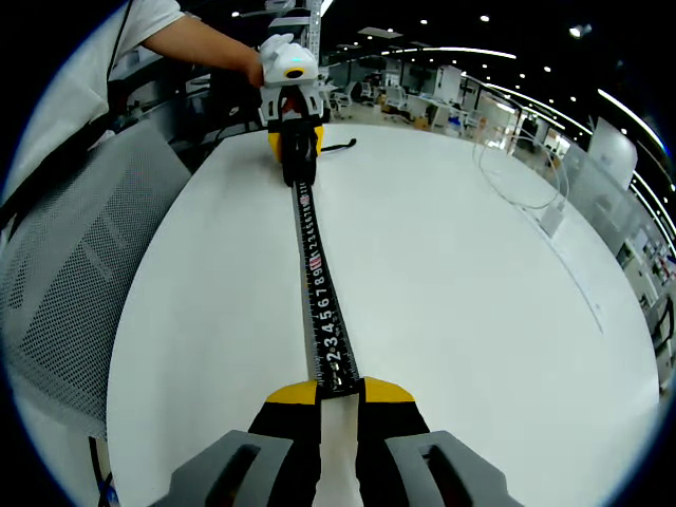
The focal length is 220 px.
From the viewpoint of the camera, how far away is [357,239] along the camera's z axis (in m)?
0.21

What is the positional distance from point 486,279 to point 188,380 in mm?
271

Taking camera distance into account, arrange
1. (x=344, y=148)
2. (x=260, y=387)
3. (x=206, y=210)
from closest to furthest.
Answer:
1. (x=260, y=387)
2. (x=206, y=210)
3. (x=344, y=148)

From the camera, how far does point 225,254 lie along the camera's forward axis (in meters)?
0.19

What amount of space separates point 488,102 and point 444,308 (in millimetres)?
5829

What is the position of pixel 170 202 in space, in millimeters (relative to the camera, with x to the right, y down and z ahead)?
(-283, -110, 280)

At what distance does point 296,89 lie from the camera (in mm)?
260

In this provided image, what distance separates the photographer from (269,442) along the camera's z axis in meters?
0.05

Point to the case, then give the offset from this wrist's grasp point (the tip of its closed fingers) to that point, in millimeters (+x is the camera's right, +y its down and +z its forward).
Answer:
[301, 164], offset (-54, -193, 132)

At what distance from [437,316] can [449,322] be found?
0.037 feet

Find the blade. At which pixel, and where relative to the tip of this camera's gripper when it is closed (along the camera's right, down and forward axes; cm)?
(318, 276), offset (-2.2, -5.6, 4.7)

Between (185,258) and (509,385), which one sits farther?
(185,258)

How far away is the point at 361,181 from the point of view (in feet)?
0.97

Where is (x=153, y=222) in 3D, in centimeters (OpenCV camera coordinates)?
(-28.0, -6.9, 24.2)

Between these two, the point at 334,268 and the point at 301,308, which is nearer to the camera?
the point at 301,308

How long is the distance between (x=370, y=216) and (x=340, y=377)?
17.7 centimetres

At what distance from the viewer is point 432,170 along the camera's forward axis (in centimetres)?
35.3

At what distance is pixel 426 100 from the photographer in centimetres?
343.0

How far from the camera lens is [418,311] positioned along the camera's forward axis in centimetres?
16.5
